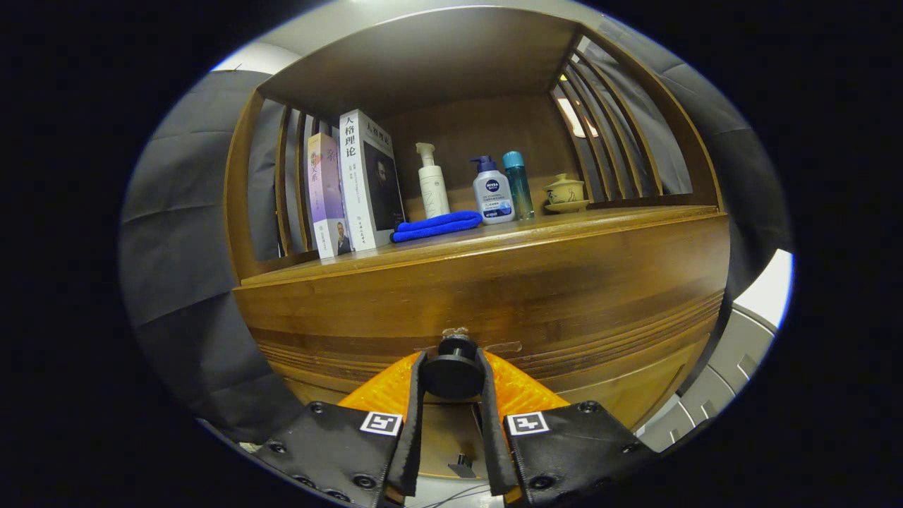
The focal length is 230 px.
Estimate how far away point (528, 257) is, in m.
0.132
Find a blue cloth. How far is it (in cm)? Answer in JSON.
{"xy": [456, 221], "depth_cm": 32.8}
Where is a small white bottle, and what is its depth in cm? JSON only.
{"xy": [490, 184], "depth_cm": 35.2}
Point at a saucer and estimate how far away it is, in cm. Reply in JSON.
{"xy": [562, 207], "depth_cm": 36.3}
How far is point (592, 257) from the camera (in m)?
0.124
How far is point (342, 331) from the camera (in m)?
0.162
